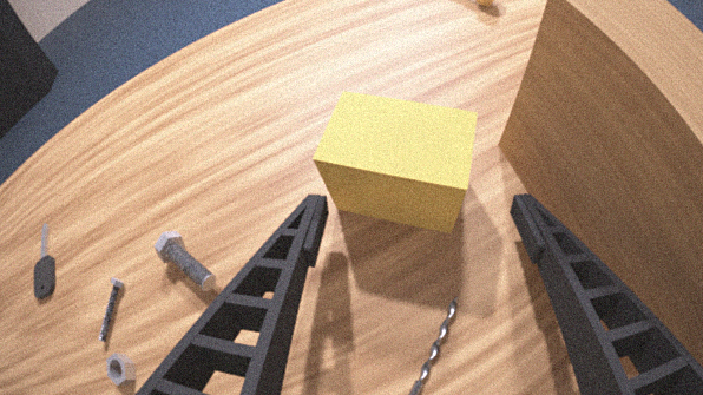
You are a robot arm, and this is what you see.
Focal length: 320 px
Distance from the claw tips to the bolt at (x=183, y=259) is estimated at 9.4 centimeters.
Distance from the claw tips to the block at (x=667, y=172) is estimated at 7.5 centimeters.
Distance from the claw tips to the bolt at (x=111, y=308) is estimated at 14.6 centimeters.
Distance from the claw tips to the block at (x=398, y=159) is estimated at 2.4 centimeters.
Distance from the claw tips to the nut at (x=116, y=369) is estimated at 15.1 centimeters.
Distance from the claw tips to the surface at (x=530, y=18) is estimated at 15.8 centimeters.
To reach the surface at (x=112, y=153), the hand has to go left.
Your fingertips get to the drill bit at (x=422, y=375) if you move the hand 0.1 centimeters right, 3.8 centimeters down and 4.4 centimeters back.
